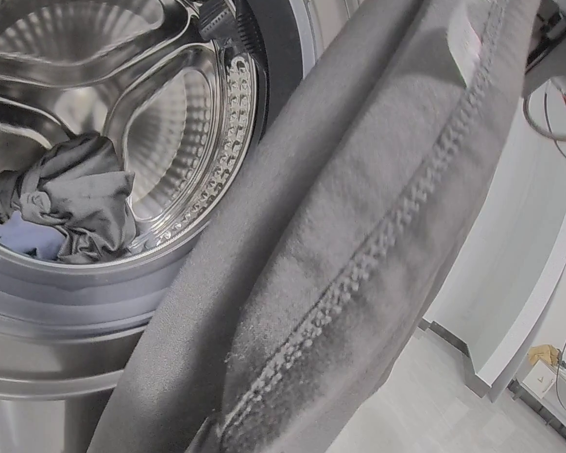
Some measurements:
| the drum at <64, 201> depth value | 18.3 cm |
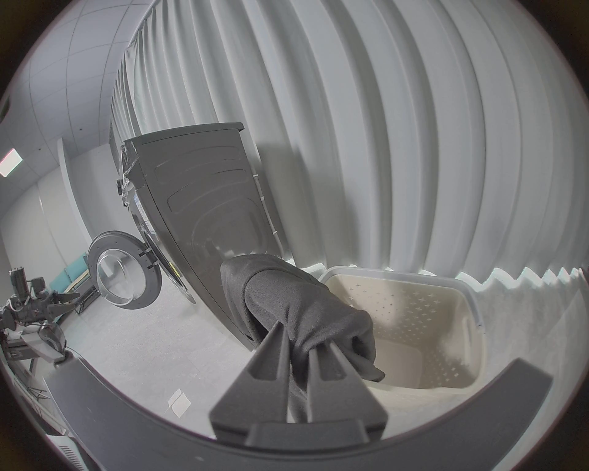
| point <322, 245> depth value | 80.9 cm |
